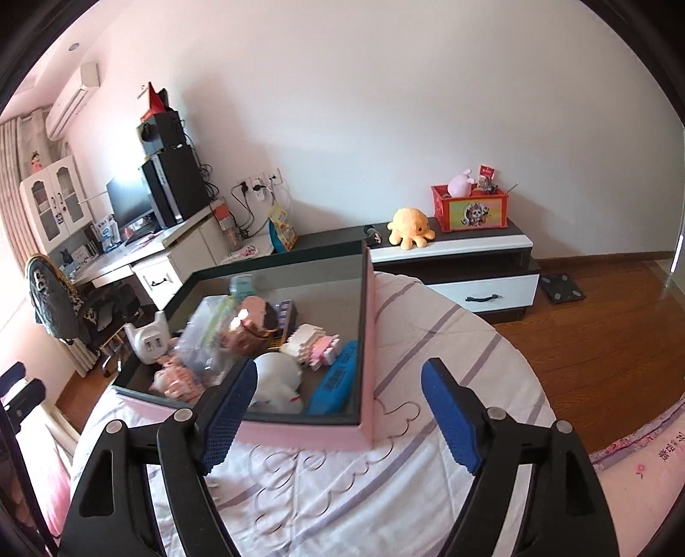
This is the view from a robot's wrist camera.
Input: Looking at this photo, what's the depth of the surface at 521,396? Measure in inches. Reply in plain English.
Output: The distance between the lens and the surface at 521,396 is 6.4 inches.
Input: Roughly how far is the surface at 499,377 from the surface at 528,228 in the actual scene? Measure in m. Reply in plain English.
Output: The Euclidean distance from the surface at 499,377 to the surface at 528,228 measures 1.422 meters.
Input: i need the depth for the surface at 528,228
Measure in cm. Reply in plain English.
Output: The surface at 528,228 appears at a camera distance of 116.5 centimeters.
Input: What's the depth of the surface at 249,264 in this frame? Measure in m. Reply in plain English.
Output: Looking through the camera, the surface at 249,264 is about 0.361 meters away.
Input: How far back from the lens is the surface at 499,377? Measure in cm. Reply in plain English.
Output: The distance between the lens and the surface at 499,377 is 18.4 centimeters.
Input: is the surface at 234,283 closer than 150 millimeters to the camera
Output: No
